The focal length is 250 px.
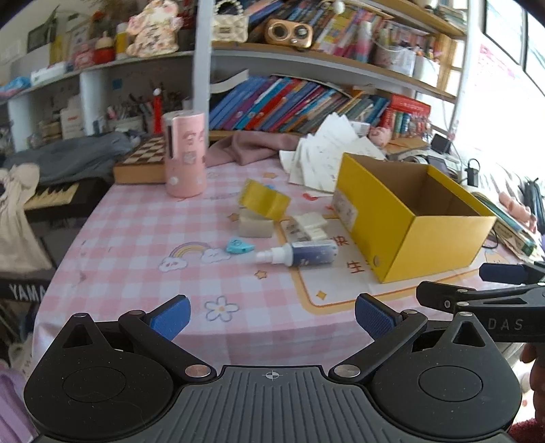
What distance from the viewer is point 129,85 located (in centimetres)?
75.9

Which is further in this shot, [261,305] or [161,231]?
[161,231]

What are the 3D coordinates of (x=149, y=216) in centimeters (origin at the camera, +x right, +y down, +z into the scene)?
(-22.6, -3.3, 42.3)

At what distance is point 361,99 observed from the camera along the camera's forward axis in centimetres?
77.3

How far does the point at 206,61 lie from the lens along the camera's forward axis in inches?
21.95

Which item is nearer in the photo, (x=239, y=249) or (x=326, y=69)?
(x=239, y=249)

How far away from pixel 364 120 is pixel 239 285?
0.79 metres

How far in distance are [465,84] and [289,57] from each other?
0.71 m

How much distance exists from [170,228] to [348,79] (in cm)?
88.1

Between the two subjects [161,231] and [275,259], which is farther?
[161,231]

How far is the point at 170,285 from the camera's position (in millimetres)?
307

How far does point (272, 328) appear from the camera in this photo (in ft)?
0.90

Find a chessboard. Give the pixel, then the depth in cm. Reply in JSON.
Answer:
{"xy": [143, 159], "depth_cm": 51.5}

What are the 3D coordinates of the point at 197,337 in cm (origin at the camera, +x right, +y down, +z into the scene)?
(-8.4, 11.3, 25.8)

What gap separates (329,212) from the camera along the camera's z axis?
491 millimetres

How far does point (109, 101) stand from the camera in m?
0.74

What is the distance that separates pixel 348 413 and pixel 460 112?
1.15 meters

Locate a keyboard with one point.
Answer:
(51, 196)

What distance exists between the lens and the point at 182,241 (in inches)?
14.99
